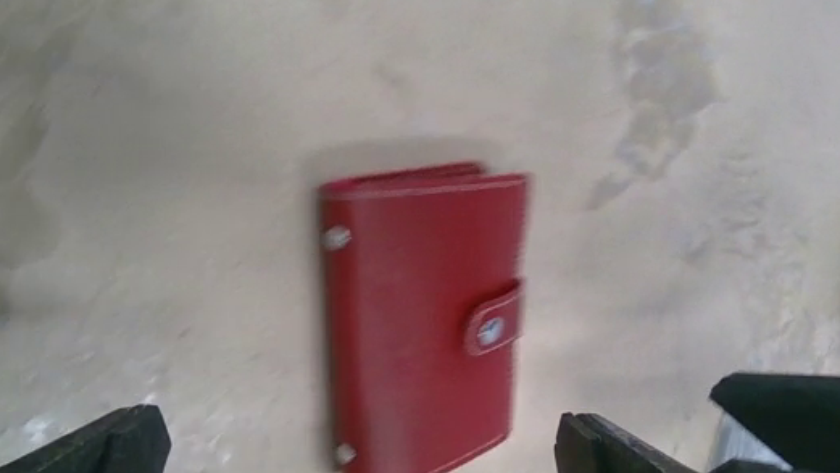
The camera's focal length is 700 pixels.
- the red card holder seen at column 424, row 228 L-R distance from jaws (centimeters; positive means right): 2
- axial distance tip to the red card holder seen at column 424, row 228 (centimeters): 9
